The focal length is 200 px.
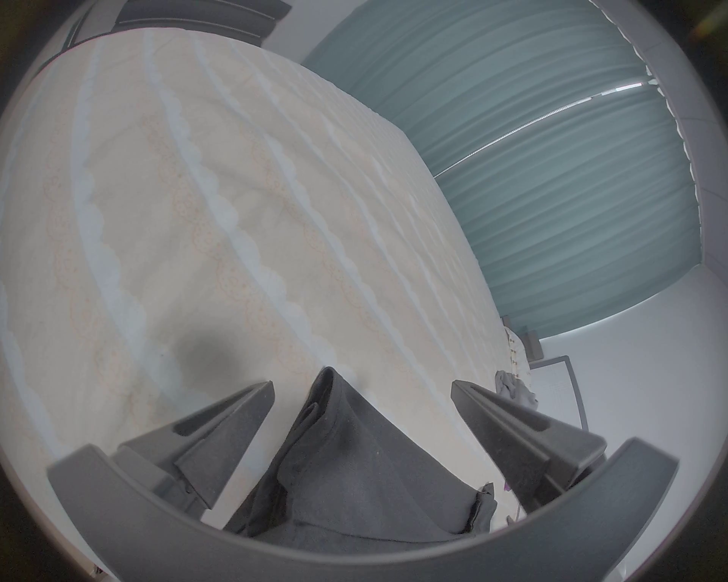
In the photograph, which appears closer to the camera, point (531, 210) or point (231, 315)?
point (231, 315)

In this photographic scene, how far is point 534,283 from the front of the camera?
52.40 inches

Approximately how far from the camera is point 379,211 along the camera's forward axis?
27.5 centimetres

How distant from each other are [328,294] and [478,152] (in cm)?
160.6

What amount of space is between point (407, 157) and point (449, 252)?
1.464 feet

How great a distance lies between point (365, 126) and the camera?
1.389ft

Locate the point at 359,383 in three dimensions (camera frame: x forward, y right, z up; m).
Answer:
(0.147, -0.003, -0.073)

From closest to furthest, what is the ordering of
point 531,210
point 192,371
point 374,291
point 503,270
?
point 192,371
point 374,291
point 531,210
point 503,270

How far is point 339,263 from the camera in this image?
0.582ft

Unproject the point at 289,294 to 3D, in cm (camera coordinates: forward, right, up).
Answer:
(12.9, -5.0, -0.2)

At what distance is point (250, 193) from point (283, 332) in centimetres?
10.6

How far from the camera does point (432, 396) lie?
0.222 metres

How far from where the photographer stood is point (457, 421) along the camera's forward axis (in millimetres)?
256

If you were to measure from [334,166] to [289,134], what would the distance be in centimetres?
6.9

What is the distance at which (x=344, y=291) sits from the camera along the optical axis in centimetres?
17.0

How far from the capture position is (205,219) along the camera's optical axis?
0.097m

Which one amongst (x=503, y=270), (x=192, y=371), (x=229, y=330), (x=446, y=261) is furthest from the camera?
(x=503, y=270)

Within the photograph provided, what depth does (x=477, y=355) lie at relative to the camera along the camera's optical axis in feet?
1.436

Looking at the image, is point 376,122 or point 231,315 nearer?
point 231,315

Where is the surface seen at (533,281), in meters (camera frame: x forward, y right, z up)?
(1.327, 1.429, 0.082)

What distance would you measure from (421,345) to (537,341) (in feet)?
6.749

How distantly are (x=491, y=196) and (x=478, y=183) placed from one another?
0.136m

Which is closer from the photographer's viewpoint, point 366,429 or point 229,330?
point 229,330
